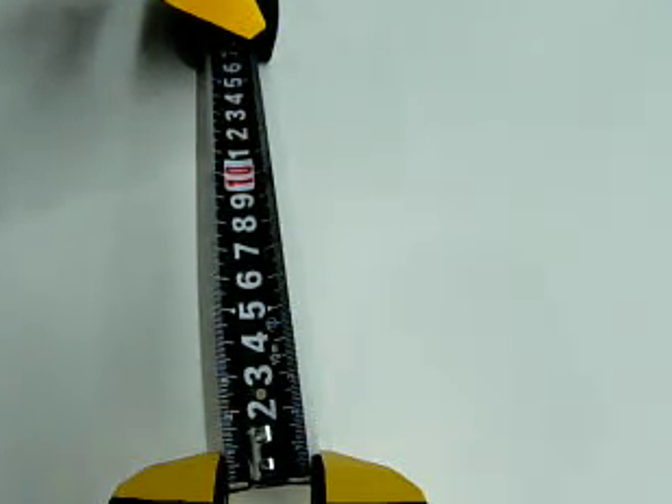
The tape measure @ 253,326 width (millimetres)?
23mm
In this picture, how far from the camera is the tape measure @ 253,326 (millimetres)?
127mm
